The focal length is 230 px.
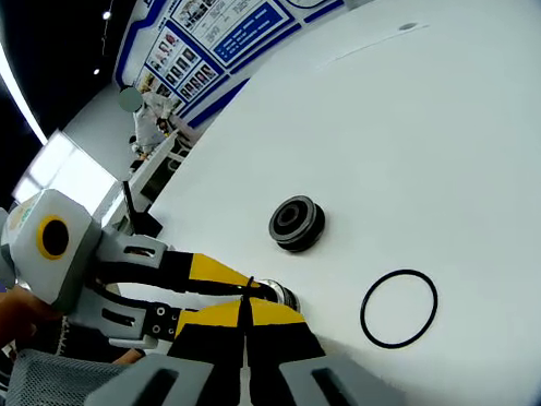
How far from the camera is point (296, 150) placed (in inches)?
10.71

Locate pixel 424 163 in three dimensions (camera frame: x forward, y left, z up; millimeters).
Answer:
(140, -114, 27)

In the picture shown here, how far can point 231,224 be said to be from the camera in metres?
0.264

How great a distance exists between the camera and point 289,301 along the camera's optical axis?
0.135 metres

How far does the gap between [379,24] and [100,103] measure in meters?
4.800

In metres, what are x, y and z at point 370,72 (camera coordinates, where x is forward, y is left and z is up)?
(0.268, -0.148, 0.181)

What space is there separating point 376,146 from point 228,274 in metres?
0.159

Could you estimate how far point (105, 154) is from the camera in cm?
335.5

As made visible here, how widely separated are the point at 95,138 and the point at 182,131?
8.467 feet

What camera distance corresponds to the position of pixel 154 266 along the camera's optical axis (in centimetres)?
13.8

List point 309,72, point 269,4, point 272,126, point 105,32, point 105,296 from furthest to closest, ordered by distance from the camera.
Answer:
point 105,32 → point 269,4 → point 309,72 → point 272,126 → point 105,296

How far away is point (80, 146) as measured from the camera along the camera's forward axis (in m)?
3.031

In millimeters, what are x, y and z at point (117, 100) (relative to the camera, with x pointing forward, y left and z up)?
(3476, 2976, 2007)

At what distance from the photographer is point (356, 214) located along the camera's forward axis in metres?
0.160

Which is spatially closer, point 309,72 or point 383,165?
point 383,165

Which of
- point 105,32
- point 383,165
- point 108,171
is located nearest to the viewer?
point 383,165

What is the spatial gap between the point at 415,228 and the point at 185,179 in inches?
20.04

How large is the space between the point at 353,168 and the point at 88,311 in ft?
0.760

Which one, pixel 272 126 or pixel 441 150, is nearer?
pixel 441 150

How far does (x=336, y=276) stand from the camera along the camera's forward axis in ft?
0.460

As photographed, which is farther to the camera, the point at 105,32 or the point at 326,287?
the point at 105,32

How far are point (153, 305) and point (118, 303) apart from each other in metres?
0.026

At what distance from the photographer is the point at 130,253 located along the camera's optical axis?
144mm
